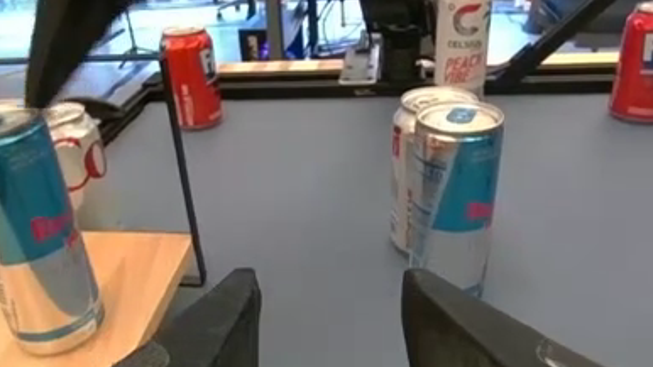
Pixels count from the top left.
The spot at pixel (208, 48) is at a depth of 66 centimeters.
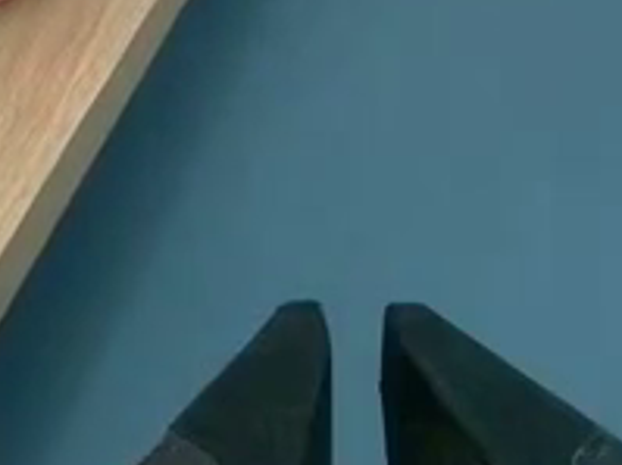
The spot at pixel (439, 39) is at a depth of 28 centimeters.
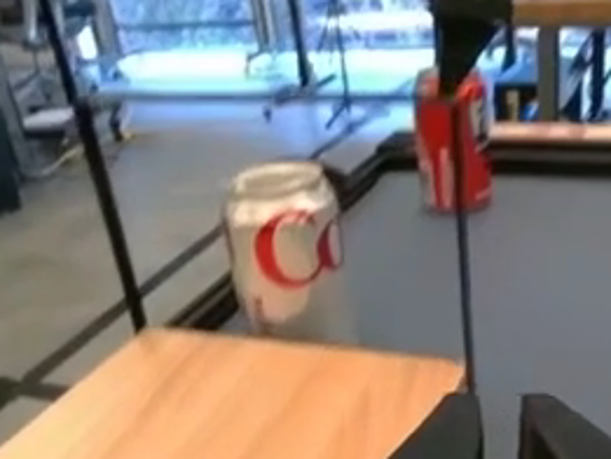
The spot at pixel (523, 364) is at a depth of 45 centimeters.
